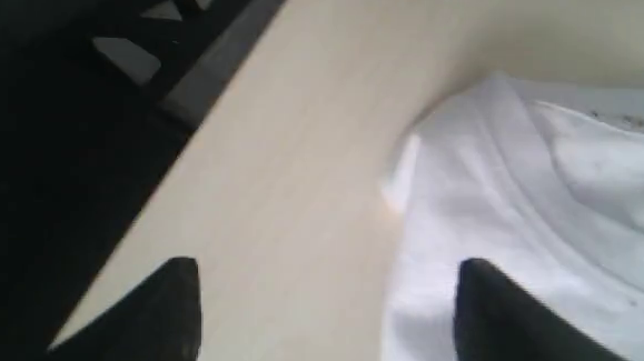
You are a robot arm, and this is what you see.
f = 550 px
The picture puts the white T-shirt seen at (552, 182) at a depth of 185 mm.
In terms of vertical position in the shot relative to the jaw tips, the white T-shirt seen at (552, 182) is further up.
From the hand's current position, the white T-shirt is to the right.
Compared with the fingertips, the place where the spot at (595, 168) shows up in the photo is higher.
